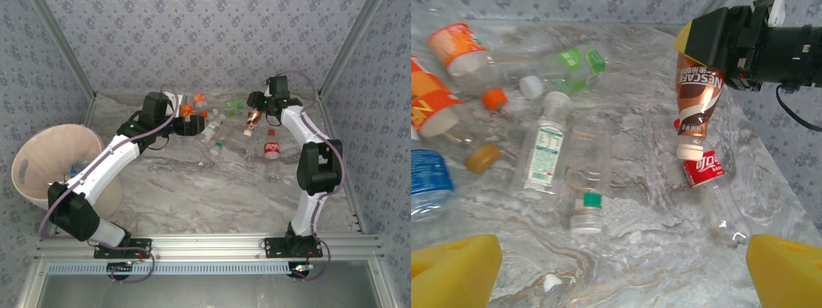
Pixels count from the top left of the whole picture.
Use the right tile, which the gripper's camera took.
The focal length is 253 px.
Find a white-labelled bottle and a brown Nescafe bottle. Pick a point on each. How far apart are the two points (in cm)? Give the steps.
White-labelled bottle: at (547, 151), depth ≈ 30.8 cm
Brown Nescafe bottle: at (699, 102), depth ≈ 30.1 cm
Offset across the image ≈ 19.3 cm
Depth offset = 30.8 − 30.1 = 0.7 cm
Straight-line distance = √(offset across the image² + depth offset²) = √(19.3² + 0.7²) = 19.3 cm
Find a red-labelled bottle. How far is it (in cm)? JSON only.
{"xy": [702, 171], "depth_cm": 42.0}
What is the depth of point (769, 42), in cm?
25.6
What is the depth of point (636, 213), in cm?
39.5
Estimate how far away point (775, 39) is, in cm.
25.3
